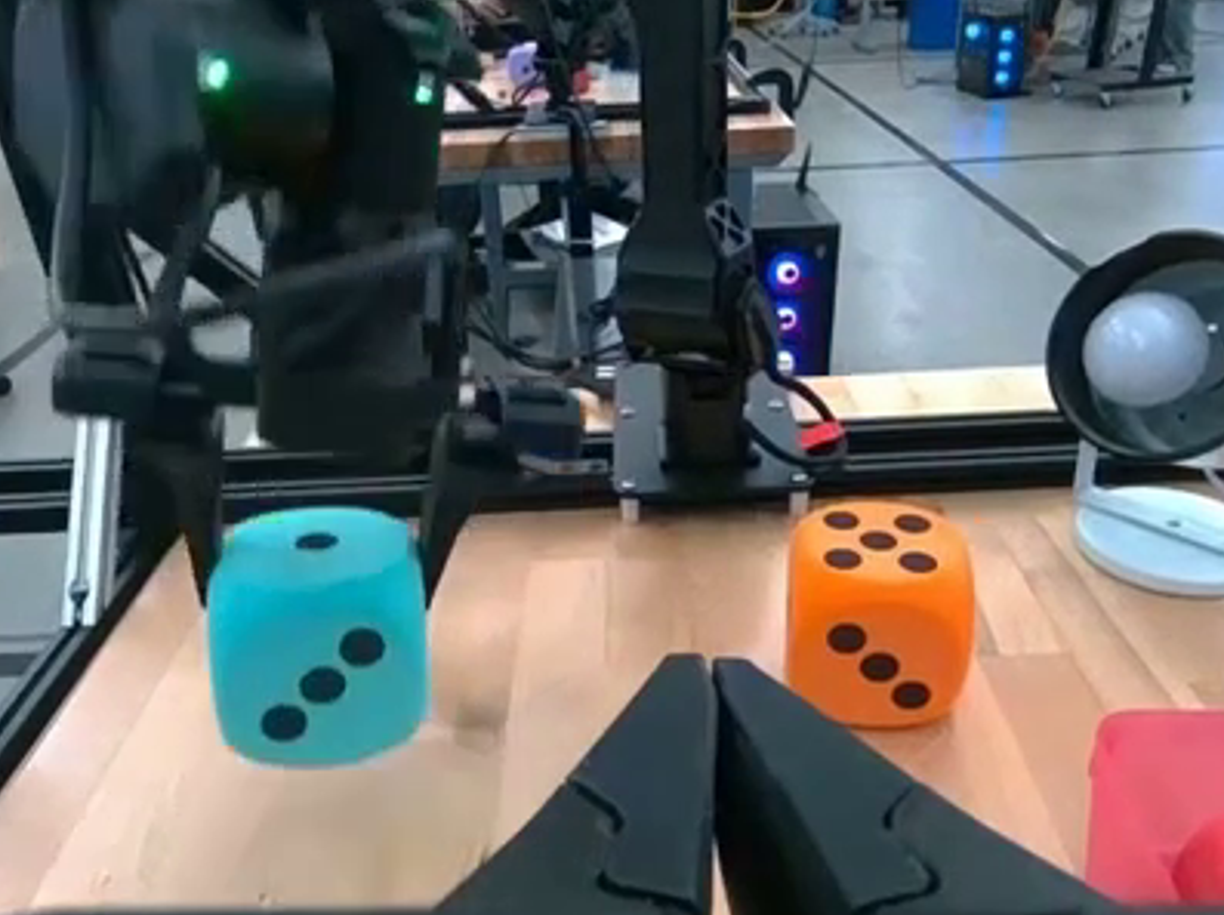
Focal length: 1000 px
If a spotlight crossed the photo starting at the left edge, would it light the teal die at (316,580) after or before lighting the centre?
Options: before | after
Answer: before
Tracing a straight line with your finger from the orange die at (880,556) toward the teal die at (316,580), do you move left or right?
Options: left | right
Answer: left
